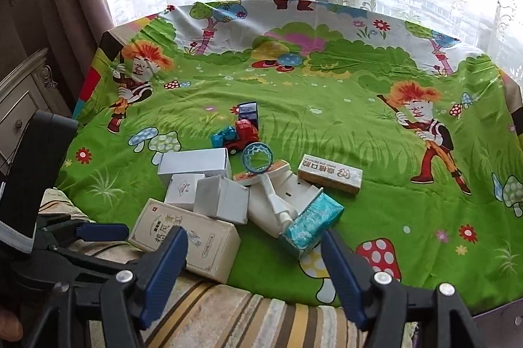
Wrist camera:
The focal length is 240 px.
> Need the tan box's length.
8.0 centimetres
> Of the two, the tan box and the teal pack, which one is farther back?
the tan box
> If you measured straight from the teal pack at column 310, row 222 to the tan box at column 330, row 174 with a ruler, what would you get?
7.6 centimetres
